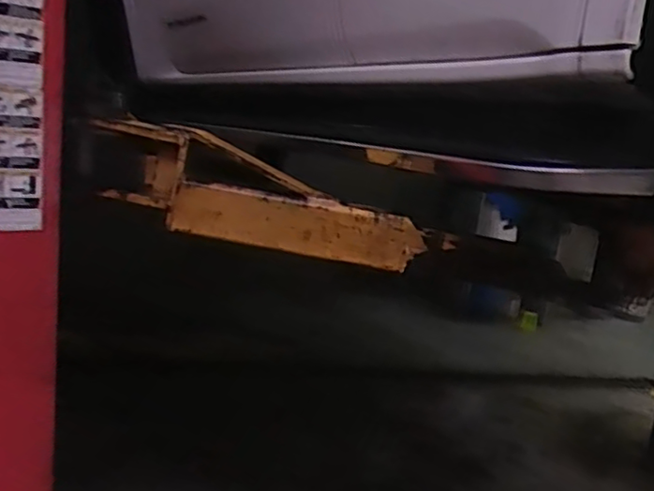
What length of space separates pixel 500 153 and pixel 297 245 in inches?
15.39

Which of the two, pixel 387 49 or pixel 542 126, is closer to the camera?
pixel 542 126

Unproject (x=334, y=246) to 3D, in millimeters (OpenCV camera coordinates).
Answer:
(12, 2, 1155)

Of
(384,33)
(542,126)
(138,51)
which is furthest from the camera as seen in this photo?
(138,51)

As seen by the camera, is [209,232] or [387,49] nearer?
[209,232]

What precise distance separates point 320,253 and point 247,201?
15.9 centimetres

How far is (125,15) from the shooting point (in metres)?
2.31

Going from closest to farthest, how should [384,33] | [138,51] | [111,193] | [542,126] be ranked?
[542,126]
[111,193]
[384,33]
[138,51]

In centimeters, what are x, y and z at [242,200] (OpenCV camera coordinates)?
(-14.5, -7.8, 113.0)

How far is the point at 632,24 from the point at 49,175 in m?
1.04

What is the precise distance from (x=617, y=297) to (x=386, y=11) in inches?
39.59

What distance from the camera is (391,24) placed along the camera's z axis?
5.956 ft

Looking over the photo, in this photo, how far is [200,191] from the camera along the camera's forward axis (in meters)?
1.14

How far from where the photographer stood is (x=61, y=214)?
54.08 inches

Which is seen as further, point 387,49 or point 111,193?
point 387,49

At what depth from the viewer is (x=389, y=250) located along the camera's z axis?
1.14 meters

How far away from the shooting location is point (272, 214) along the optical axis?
114.9 centimetres

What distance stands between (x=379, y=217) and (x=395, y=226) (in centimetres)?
3.2

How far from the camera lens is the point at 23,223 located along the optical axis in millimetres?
1275

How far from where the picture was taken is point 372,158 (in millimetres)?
1258

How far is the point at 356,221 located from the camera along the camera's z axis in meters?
1.16

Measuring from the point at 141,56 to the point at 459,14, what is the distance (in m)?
1.27

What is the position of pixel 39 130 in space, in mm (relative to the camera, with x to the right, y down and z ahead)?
(-517, -207, 1186)
